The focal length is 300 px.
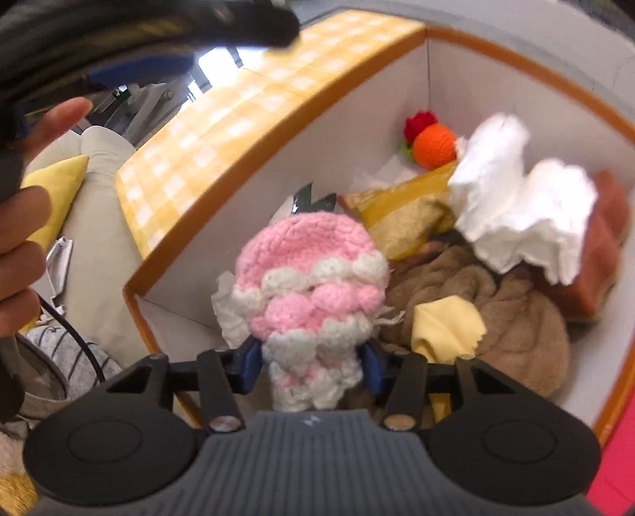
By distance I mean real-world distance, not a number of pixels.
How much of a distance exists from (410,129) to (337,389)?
22.0 cm

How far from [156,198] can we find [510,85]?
1.356 feet

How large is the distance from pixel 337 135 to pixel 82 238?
1.552ft

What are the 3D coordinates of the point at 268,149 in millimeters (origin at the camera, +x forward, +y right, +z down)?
(160, -26, -67)

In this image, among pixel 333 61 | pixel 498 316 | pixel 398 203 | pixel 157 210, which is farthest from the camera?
pixel 333 61

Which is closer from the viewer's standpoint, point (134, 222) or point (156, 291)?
point (156, 291)

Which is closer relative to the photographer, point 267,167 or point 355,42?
point 267,167

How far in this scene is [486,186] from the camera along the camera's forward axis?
5.54 inches

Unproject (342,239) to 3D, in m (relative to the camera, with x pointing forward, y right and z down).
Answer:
(0.145, 0.014, -0.013)

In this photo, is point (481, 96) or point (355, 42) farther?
point (355, 42)

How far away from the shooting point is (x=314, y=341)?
0.104 metres

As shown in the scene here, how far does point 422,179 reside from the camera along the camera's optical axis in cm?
20.0

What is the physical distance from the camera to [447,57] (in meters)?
0.193

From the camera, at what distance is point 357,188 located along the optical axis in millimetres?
233

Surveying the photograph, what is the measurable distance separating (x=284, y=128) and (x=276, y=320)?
11.1 centimetres

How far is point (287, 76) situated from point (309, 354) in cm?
43.4

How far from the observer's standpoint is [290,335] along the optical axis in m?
0.104

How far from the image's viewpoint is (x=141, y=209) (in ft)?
1.152

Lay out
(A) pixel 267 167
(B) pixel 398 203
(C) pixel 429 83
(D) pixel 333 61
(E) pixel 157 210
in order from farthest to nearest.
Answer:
1. (D) pixel 333 61
2. (E) pixel 157 210
3. (C) pixel 429 83
4. (B) pixel 398 203
5. (A) pixel 267 167

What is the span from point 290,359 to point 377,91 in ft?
0.619

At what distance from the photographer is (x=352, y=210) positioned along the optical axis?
218 mm

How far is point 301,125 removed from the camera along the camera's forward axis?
16.3 centimetres

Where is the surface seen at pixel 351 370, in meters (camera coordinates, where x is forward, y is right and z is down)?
(0.109, 0.014, 0.040)
